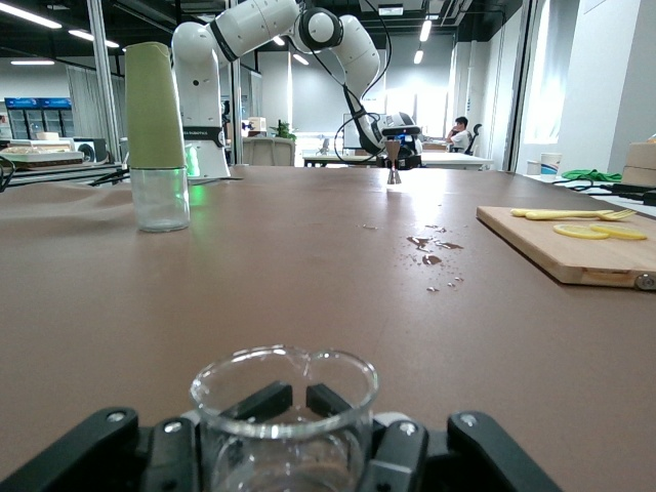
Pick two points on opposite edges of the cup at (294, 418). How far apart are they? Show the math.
Physical size ≈ 4.9 cm
Endpoints: (201, 418), (371, 418)
Size in the image = 371 - 201 = 170 px
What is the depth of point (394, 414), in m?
0.135
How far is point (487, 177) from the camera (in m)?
1.329
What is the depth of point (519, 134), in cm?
154.5
